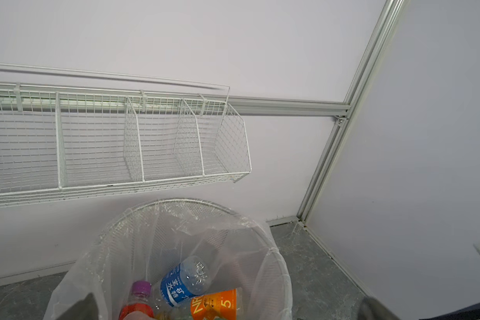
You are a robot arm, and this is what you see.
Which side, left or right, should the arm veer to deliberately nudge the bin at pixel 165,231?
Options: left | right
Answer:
left
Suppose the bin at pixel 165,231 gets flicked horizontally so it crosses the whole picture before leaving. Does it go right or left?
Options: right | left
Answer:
right
